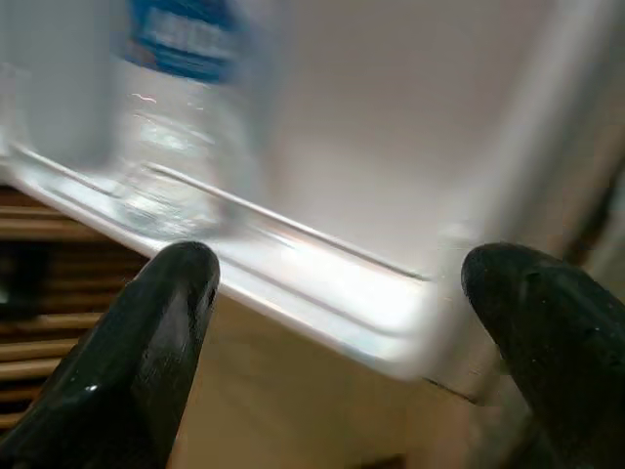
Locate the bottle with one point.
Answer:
[175, 107]

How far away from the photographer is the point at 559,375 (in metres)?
0.068

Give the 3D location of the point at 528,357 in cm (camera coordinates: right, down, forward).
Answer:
(4.2, 2.4, 7.6)

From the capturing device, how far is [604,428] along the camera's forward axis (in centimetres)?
6.3

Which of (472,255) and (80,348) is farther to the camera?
(472,255)

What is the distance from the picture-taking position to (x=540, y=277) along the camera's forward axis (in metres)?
0.072

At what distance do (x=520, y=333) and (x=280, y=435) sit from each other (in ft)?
2.921

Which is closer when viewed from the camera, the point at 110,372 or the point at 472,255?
the point at 110,372

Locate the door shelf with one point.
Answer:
(322, 293)

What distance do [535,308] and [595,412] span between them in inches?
0.71

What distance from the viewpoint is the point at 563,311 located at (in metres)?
0.066

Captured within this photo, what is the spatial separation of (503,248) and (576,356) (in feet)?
0.098

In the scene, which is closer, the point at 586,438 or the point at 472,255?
the point at 586,438

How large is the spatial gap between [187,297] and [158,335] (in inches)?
0.56

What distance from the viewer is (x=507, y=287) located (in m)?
0.081

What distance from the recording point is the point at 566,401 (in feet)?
0.222

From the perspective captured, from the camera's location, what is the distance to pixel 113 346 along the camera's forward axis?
0.058m

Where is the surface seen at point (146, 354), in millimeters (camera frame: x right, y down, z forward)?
(-25, 19, 60)

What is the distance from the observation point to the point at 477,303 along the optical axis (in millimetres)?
96
